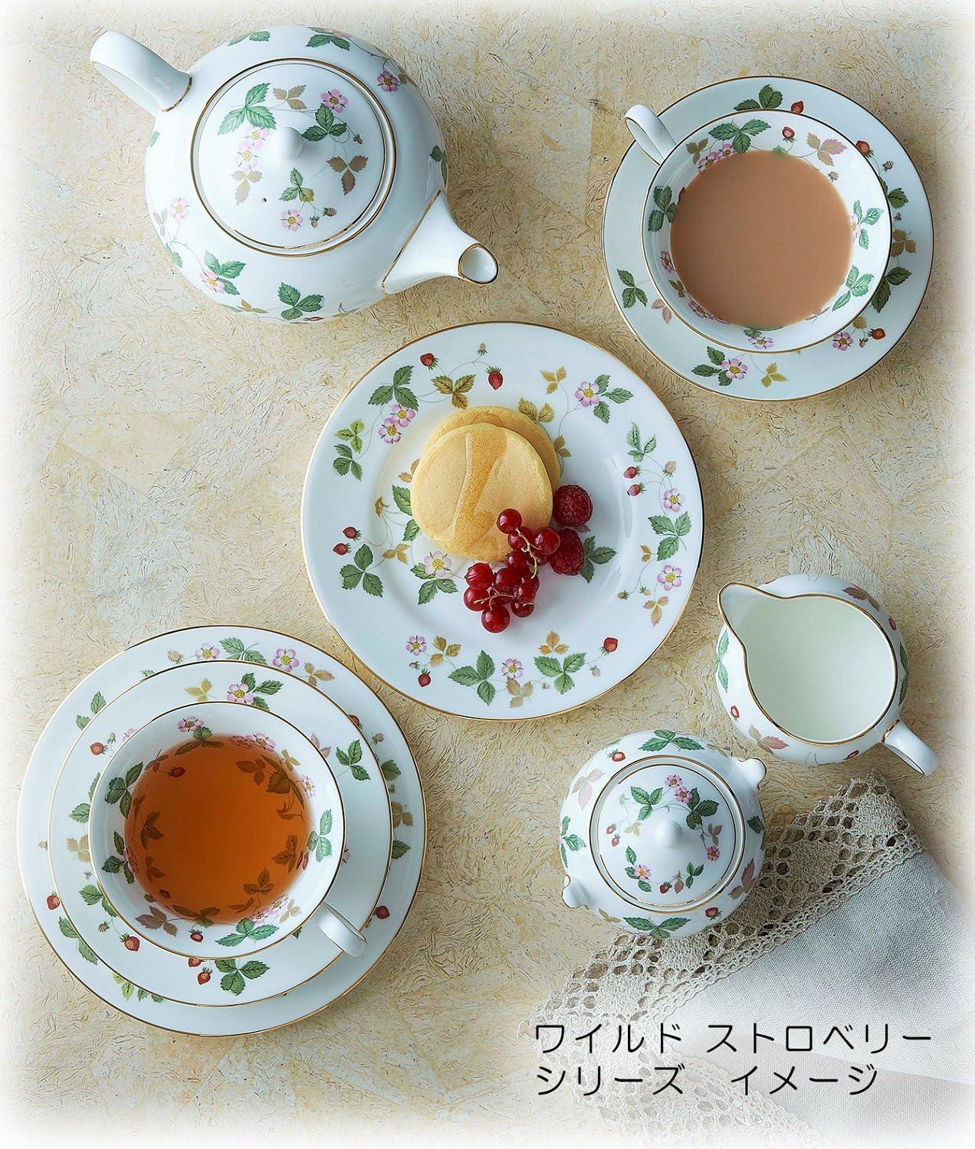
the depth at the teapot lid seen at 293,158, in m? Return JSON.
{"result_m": 0.589}
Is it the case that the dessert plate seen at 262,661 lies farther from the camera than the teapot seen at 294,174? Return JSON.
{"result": true}
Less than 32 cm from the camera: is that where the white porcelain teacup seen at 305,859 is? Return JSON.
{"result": false}
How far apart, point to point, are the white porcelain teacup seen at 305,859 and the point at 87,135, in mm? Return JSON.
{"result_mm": 347}
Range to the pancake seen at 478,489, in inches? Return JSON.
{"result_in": 26.6}
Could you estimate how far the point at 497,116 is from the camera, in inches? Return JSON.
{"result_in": 27.9}
